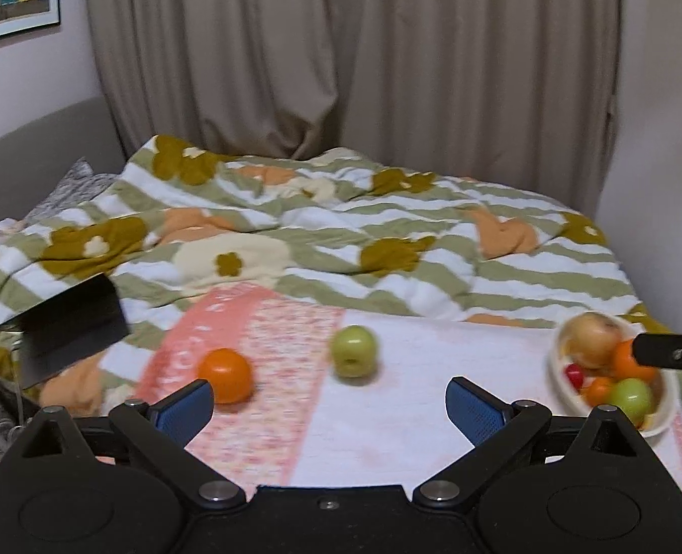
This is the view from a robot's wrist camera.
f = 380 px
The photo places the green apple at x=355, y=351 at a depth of 37 cm.
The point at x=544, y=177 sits 142 cm from the camera.
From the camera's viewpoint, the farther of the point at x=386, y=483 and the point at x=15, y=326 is the point at x=15, y=326.
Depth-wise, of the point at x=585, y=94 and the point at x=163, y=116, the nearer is the point at x=585, y=94.
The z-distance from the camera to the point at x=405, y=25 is 117 cm.
